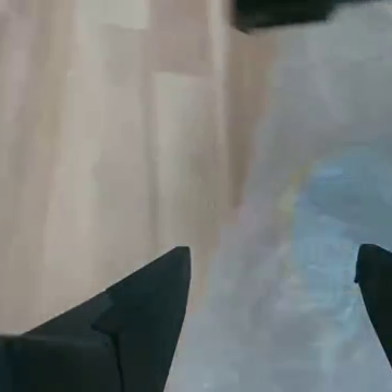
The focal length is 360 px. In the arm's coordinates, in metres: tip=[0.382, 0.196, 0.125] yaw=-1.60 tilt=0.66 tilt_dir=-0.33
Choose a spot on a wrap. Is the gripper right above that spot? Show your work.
Wrap: pixel (347, 219)
Where the gripper would land: (207, 278)
Error right in the picture ≈ 0.112 m
Error up in the picture ≈ 0.047 m
Picture right, in the arm's axes = (cos(yaw), sin(yaw)) = (cos(-1.60), sin(-1.60)) = (-0.029, -1.000)
Picture up, in the arm's axes = (-sin(yaw), cos(yaw)) = (1.000, -0.029)
Move = error right * picture right + error up * picture up = 0.112 * (-0.029, -1.000) + 0.047 * (1.000, -0.029) = (0.044, -0.113) m
Goal = tip + move = (0.382, 0.196) + (0.044, -0.113) = (0.426, 0.083) m
Length of the move = sqrt(0.044^2 + (-0.113)^2) = 0.121 m
Lined up (within 0.02 m)? 0.121 >= 0.02, so no
